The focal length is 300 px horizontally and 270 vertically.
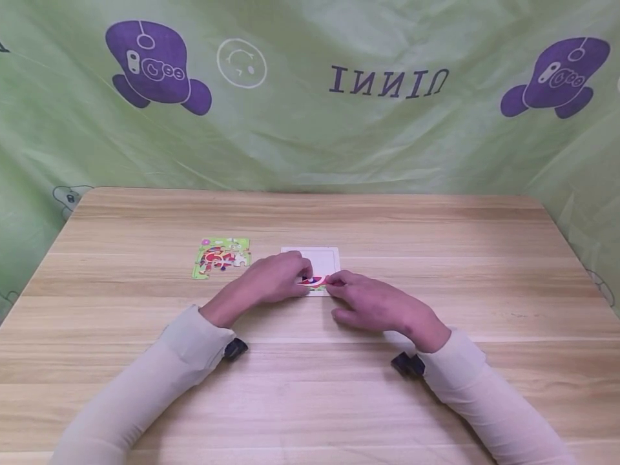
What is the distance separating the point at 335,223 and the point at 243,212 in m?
0.196

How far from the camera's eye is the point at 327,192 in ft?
2.223

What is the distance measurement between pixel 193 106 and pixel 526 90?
1.792 ft

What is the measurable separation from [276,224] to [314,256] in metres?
0.116

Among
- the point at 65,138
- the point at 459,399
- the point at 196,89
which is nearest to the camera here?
the point at 459,399

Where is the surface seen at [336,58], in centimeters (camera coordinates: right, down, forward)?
(3.6, -26.8, 41.8)

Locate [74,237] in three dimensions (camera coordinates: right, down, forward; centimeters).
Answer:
(-45.1, 1.0, 57.8)

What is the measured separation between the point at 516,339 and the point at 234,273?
19.03 inches

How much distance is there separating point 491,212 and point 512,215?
0.046m

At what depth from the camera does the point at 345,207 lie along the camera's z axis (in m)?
0.655

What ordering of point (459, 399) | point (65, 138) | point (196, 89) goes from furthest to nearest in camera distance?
point (65, 138), point (196, 89), point (459, 399)

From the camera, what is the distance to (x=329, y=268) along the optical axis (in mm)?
553

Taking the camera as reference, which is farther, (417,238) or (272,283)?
(417,238)

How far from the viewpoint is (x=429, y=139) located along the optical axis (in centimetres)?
56.4

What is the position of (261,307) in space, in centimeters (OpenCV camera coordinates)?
(-8.0, 13.7, 49.8)

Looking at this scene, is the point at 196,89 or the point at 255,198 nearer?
the point at 196,89

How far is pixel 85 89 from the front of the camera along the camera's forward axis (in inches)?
18.48

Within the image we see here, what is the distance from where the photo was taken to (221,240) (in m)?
0.580

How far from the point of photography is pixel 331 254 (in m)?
0.569

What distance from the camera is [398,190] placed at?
67.5cm

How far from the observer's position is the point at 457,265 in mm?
568

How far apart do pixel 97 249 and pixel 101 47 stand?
1.205 feet

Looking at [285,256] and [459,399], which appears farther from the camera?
[285,256]
